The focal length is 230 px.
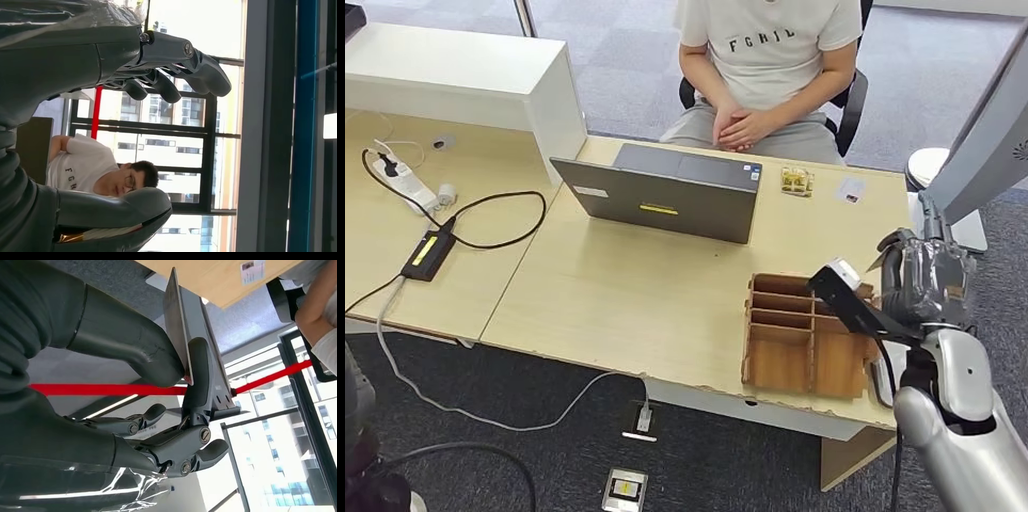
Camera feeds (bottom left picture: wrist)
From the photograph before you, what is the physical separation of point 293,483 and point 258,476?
532mm

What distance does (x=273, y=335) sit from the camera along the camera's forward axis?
127.55 inches

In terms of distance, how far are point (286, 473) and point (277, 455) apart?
0.303 meters

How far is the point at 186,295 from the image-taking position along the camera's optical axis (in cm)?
141.4

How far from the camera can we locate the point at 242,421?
3919 millimetres

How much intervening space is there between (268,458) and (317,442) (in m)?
0.868

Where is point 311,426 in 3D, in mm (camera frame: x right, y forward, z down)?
(2018, 3024, 568)

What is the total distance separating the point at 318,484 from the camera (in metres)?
3.125

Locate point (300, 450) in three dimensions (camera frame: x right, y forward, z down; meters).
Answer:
(2.025, 3.298, 0.999)

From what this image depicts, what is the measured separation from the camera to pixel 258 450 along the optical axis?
3.705m

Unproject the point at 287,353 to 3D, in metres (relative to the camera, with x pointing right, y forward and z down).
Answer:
(1.802, 3.285, -0.498)

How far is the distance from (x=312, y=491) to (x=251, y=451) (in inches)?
41.18

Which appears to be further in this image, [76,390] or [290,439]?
[290,439]

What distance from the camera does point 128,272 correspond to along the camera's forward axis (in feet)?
4.825

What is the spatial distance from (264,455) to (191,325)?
309.9cm

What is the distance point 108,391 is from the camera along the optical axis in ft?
3.129

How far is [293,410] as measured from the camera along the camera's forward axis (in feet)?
11.062

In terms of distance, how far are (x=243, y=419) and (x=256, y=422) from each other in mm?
242

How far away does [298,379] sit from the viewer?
3.204 metres
